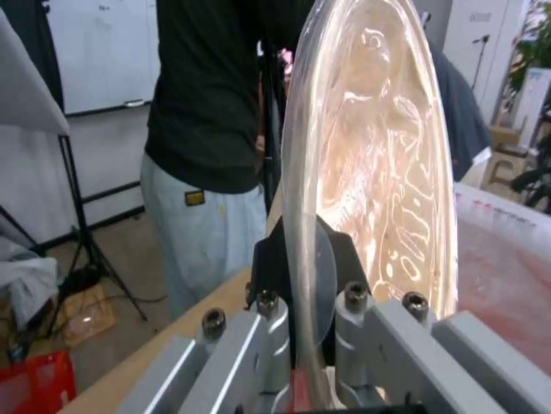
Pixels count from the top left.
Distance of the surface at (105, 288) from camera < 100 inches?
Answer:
Yes
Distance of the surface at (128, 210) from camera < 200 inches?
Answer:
Yes
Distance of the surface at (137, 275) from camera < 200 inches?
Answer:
Yes
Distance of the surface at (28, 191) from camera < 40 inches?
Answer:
No
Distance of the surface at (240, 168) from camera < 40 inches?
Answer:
Yes
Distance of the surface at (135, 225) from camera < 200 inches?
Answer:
Yes
